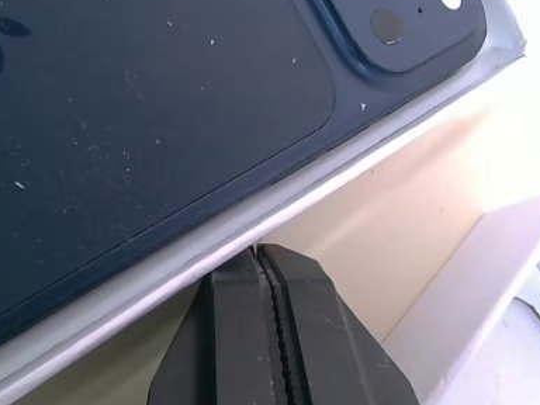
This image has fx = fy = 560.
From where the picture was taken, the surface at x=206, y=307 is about 8 centimeters away.
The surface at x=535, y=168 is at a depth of 15 centimeters.
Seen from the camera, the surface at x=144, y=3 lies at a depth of 8 centimeters.
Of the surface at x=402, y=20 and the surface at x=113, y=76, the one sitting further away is the surface at x=402, y=20.
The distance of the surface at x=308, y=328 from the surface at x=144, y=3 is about 5 centimeters.
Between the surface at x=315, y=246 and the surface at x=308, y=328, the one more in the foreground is the surface at x=308, y=328.
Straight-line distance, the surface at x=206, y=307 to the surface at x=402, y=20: 7 centimeters.
